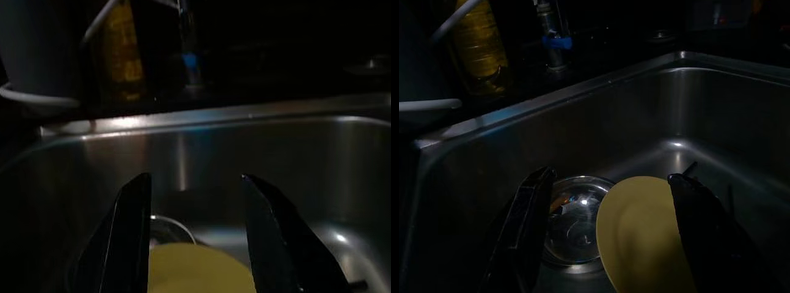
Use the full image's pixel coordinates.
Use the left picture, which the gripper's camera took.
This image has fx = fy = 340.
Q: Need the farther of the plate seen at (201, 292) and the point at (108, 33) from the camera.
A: the point at (108, 33)
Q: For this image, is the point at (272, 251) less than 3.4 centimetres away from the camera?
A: no
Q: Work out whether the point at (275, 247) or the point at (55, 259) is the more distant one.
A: the point at (55, 259)
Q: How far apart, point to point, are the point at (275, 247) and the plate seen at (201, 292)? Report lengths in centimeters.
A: ~32.1 centimetres
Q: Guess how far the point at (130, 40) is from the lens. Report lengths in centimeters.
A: ~51.0 centimetres
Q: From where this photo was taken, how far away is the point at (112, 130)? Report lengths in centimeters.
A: ~50.0 centimetres
